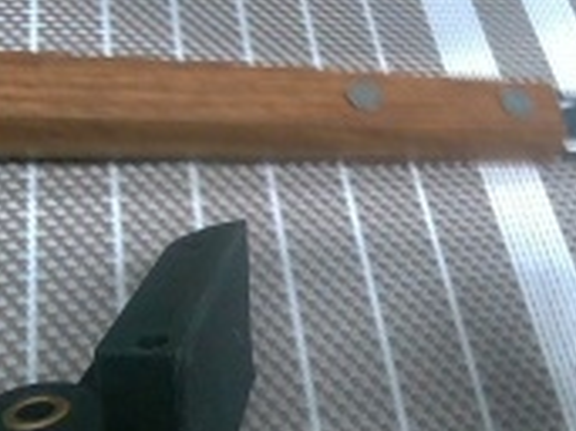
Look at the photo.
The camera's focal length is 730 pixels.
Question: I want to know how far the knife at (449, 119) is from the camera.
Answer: 125 millimetres

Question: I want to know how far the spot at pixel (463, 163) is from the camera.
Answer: 131 millimetres

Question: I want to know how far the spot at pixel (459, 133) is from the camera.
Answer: 125 millimetres

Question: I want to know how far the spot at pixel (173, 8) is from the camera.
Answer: 146 millimetres

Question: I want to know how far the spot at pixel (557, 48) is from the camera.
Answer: 149 millimetres

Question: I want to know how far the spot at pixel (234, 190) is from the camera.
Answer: 124 millimetres

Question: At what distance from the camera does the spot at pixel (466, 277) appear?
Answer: 118 millimetres

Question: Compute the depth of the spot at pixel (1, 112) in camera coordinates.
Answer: 115 millimetres

